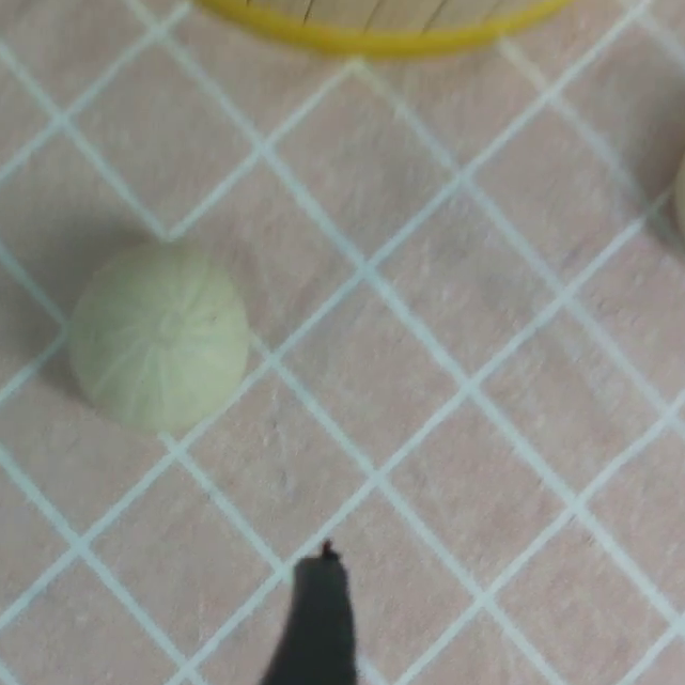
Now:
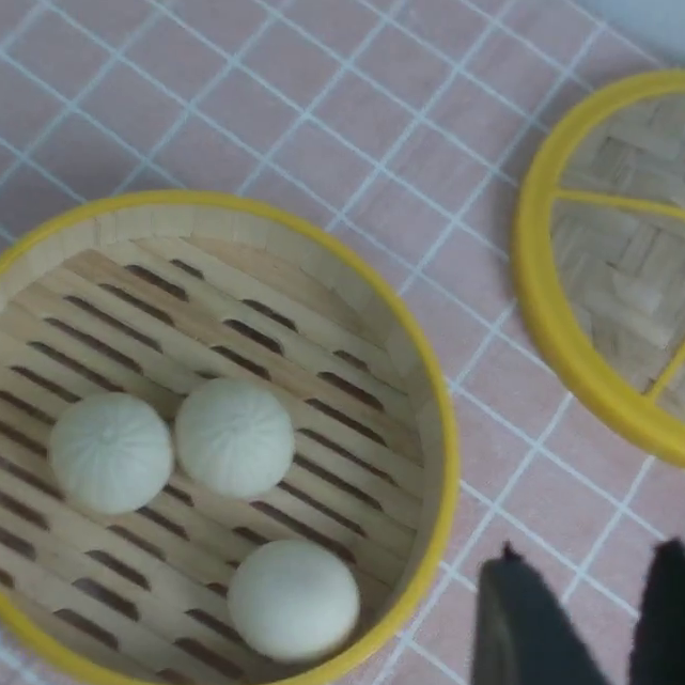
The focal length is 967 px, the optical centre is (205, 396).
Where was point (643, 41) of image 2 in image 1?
out of view
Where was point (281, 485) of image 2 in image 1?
out of view
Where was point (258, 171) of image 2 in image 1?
out of view
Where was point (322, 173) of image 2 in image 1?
out of view
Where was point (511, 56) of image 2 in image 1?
out of view
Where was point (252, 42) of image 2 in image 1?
out of view
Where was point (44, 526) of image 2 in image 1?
out of view
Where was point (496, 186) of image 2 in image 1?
out of view
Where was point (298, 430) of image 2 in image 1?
out of view
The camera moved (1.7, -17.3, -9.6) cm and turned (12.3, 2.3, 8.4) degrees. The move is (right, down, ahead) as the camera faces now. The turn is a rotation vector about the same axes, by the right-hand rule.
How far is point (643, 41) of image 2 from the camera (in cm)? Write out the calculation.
In image 1: out of view, so can't triangulate
Depth ≈ 53.9 cm
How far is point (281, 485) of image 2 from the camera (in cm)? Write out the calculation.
In image 1: out of view, so can't triangulate
Depth ≈ 42.8 cm
